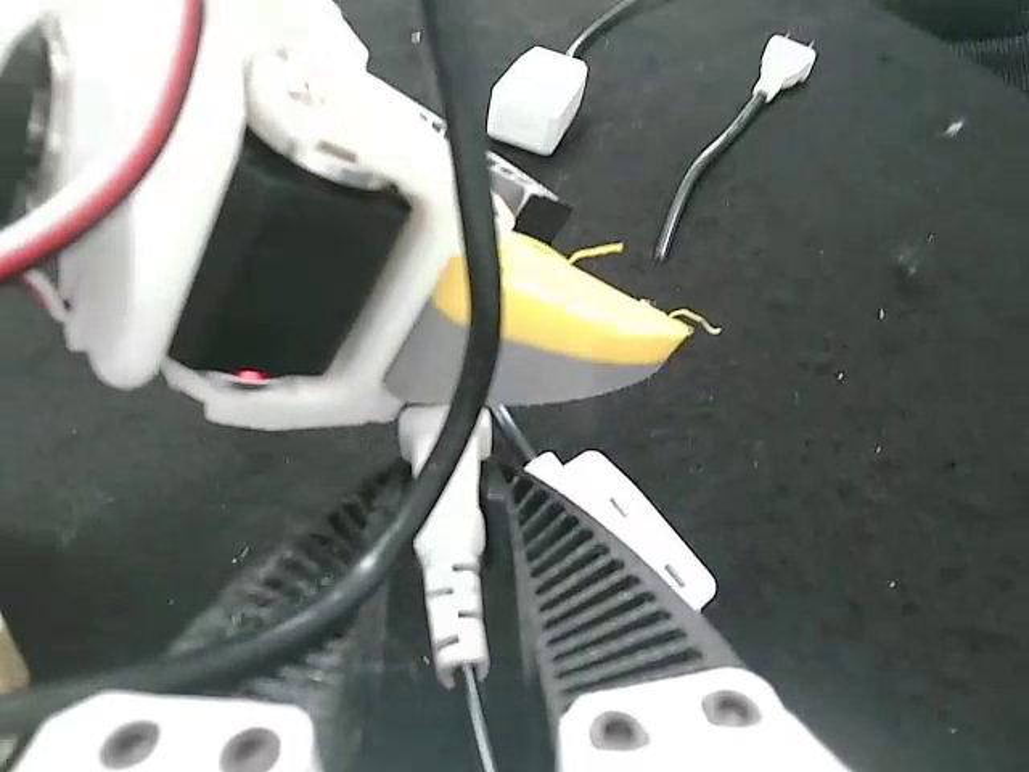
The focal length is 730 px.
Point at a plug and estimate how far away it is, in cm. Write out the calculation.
Location: (537, 97)
Endpoints: (495, 85), (576, 112)
Apparent size = sqrt((576 - 495)^2 + (112 - 85)^2) = 85 px
True size ≈ 3.5 cm
Depth = focal length * true size / apparent size = 730 * 3.5 / 85 = 30.1 cm
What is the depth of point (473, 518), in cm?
11.6
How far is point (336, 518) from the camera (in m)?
0.105
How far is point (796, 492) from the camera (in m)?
0.216
